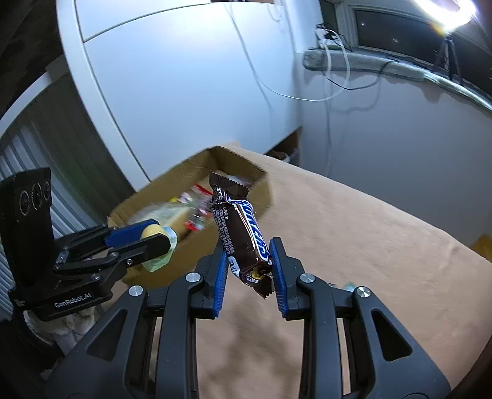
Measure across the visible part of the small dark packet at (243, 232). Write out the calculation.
Physical size ~ 2.2 cm
Opposite edges: (222, 240), (258, 228)
Apparent size = sqrt((258 - 222)**2 + (240 - 228)**2) = 38 px
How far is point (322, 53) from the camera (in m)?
0.466
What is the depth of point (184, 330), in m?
0.049
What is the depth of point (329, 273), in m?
0.209
